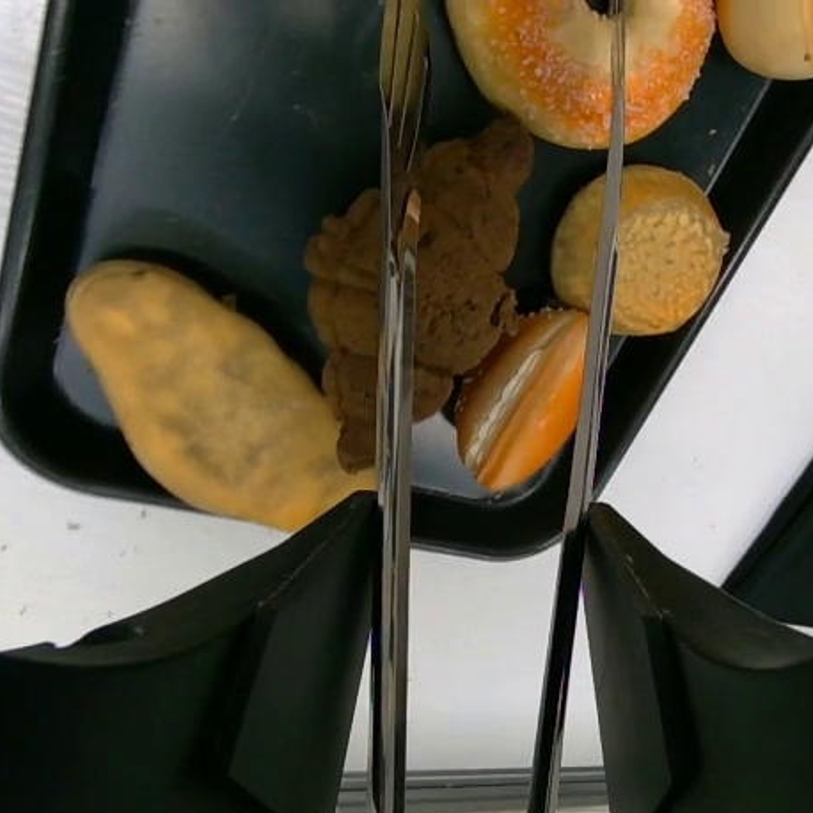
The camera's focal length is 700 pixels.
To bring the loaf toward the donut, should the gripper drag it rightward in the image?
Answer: Yes
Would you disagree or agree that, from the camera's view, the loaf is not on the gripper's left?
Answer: Disagree
